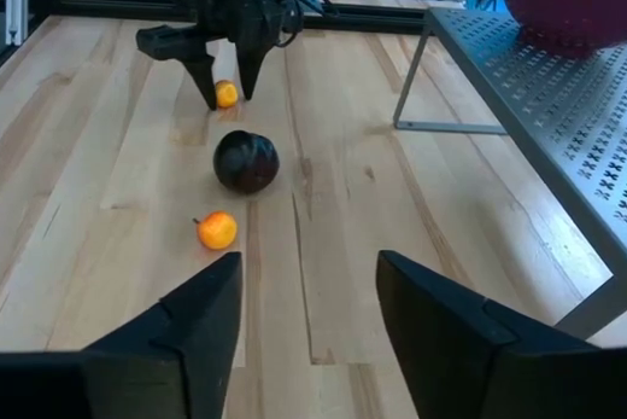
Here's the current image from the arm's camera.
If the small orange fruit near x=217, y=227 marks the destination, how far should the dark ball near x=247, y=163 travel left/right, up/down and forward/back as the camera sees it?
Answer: 0.9 inches left, 2.1 inches down, 1.0 inches back
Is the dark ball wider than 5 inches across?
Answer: Nope
